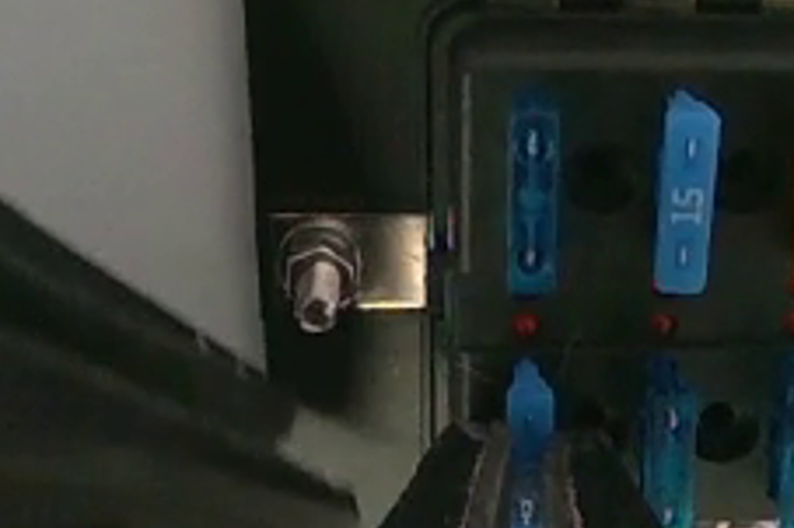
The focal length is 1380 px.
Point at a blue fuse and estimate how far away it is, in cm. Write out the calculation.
Position in the image: (690, 124)
Edges: (675, 295), (694, 97)
Apparent size = sqrt((694 - 675)^2 + (295 - 97)^2) = 199 px
Physical size ≈ 2.2 cm
Depth = focal length * physical size / apparent size = 1380 * 2.2 / 199 = 15.3 cm
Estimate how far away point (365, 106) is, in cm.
15.4
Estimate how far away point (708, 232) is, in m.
0.153
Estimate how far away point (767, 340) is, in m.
0.158
